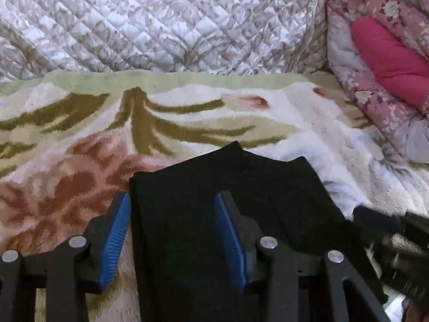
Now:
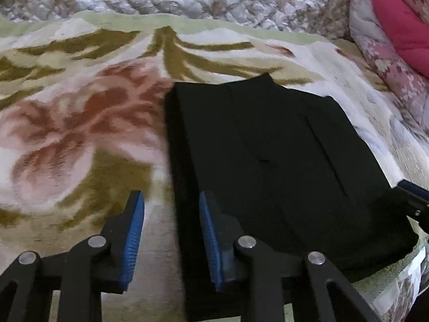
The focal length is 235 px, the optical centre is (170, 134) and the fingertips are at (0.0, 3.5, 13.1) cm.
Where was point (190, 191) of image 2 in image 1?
[149, 279]
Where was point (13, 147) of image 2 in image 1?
out of view
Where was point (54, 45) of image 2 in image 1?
[24, 118]
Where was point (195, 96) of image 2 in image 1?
[154, 185]
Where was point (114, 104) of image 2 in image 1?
[82, 192]
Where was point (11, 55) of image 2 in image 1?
out of view
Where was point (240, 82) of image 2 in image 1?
[207, 155]
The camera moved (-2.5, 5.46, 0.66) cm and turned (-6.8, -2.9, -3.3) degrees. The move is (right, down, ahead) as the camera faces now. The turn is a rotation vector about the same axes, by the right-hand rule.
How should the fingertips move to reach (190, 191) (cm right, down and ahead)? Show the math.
Same point in image 1: (149, 279)
Lens distortion: too large to triangulate
Depth by eye: about 14.9 cm
Right of the camera = (x - centre x) * depth / focal length = (190 - 170) * 14.9 / 235 = 1.3 cm
Down from the camera = (y - centre y) * depth / focal length = (191 - 134) * 14.9 / 235 = 3.6 cm
Offset = (right, down, depth) - fingertips = (1.3, 3.6, 14.9) - (0.0, 3.5, 13.1) = (1.3, 0.1, 1.8) cm
Between the fingers? no
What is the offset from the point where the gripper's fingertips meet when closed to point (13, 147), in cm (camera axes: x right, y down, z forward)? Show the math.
Same point in image 1: out of view, so can't triangulate
Depth by eye: about 18.6 cm
Right of the camera: about -14.8 cm
Down from the camera: about 1.1 cm
Offset = (right, down, depth) - fingertips = (-14.8, 1.1, 18.6) - (0.0, 3.5, 13.1) = (-14.8, -2.4, 5.5) cm
Between the fingers? no
